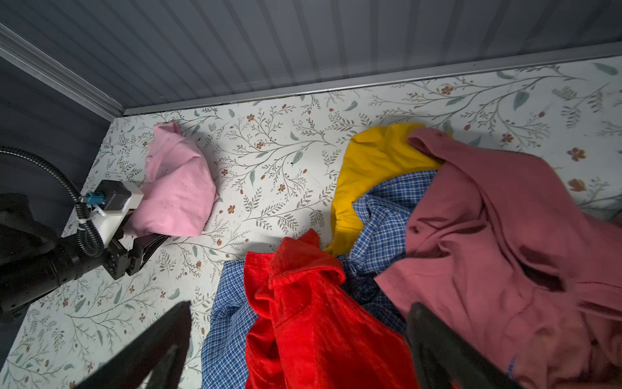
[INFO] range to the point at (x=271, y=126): 0.45 m
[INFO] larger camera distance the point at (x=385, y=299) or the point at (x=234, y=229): the point at (x=234, y=229)
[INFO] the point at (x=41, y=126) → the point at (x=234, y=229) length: 0.60 m
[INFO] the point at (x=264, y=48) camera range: 0.42 m
